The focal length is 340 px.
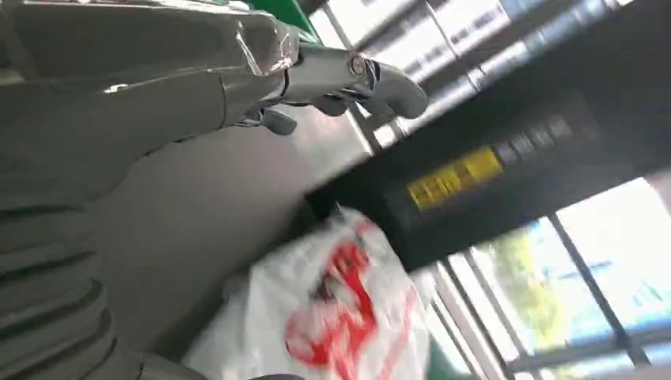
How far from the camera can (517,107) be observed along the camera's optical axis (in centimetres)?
31.4

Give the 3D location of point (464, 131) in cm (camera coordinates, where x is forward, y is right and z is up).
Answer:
(33.7, 12.2, 6.1)

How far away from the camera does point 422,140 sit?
13.99 inches

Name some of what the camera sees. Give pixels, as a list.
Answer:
- parcel (332, 316)

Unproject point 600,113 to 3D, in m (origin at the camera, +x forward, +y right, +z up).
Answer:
(0.289, 0.224, 0.068)

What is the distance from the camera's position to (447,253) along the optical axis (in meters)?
0.366

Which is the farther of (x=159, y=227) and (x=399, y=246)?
(x=399, y=246)

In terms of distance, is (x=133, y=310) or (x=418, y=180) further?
(x=418, y=180)

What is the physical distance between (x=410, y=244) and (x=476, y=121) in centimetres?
14.8

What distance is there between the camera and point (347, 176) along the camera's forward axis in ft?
1.305

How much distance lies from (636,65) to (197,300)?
15.30 inches

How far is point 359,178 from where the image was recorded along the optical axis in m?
0.393

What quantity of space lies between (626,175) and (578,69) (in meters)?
0.101

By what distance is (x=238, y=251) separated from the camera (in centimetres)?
29.3

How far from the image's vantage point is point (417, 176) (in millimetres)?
364

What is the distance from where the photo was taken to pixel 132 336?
0.611ft

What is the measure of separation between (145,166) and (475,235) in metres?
0.308

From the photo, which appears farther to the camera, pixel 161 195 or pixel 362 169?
pixel 362 169
